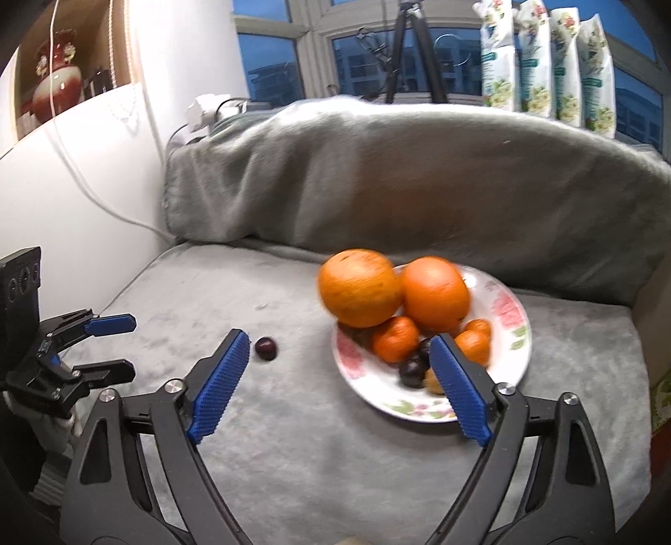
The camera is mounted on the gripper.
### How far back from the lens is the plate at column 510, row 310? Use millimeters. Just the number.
200

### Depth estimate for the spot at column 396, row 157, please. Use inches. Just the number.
9.1

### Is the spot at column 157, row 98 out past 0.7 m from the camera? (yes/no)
No.

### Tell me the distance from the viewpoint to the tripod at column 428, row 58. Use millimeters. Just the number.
226

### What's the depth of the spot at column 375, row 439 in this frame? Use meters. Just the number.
0.160

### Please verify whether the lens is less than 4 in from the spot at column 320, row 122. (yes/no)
No.

